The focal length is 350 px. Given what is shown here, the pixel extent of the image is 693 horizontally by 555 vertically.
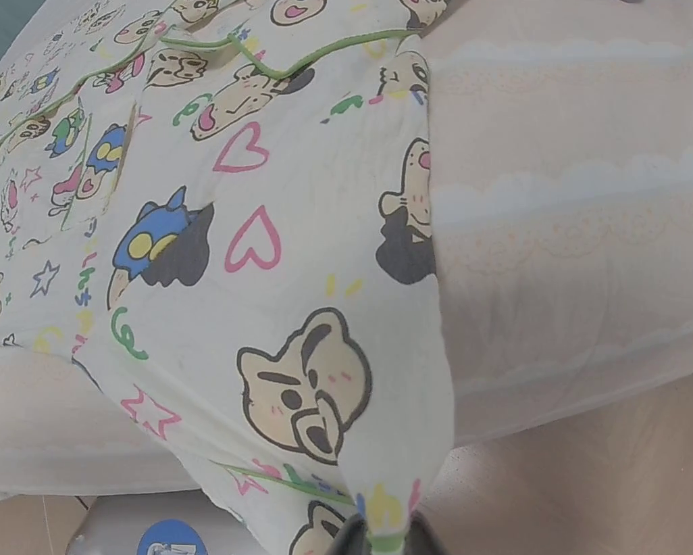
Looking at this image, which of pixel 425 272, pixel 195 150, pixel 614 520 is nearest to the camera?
pixel 425 272

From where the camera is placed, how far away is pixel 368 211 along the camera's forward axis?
0.351 feet

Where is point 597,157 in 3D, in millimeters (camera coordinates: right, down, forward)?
(92, -48, 110)

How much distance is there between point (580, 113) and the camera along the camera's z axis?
0.118 m

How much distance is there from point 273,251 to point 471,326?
70 mm

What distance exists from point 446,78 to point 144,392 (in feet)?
0.559

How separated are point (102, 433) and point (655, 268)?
248mm

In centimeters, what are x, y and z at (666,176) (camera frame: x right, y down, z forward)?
(11.9, -4.4, 10.0)

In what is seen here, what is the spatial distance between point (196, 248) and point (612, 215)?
148 millimetres

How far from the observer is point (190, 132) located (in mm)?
157

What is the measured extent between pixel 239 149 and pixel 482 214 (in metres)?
0.097

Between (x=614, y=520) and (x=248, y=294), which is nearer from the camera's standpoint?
(x=248, y=294)

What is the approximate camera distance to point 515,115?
124 mm

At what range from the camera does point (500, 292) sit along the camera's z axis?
110mm

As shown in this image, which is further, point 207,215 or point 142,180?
point 142,180

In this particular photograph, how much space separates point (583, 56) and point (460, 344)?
0.482ft

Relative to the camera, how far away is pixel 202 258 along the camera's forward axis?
0.119 metres

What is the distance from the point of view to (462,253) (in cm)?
11.2

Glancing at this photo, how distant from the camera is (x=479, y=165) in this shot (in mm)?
120

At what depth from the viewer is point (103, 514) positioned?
28.0 cm

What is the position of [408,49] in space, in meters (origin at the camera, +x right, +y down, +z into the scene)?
(0.026, -0.105, 0.146)

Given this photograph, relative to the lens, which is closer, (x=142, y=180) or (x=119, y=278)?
(x=119, y=278)

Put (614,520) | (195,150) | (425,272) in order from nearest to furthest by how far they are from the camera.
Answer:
(425,272), (195,150), (614,520)
